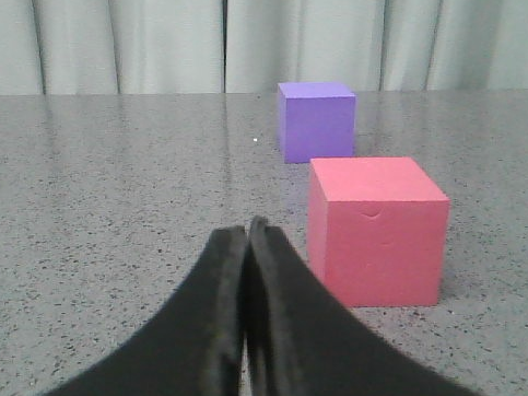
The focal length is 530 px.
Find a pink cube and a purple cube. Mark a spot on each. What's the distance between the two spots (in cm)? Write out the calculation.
Pink cube: at (377, 211), depth ≈ 26.0 cm
Purple cube: at (316, 111), depth ≈ 45.7 cm
Offset in the image plane ≈ 5.9 cm
Depth offset = 45.7 − 26.0 = 19.7 cm
Straight-line distance = √(offset in the image plane² + depth offset²) = √(5.9² + 19.7²) = 20.6 cm
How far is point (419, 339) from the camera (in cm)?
25.4
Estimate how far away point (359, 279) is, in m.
0.273
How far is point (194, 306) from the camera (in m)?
0.083
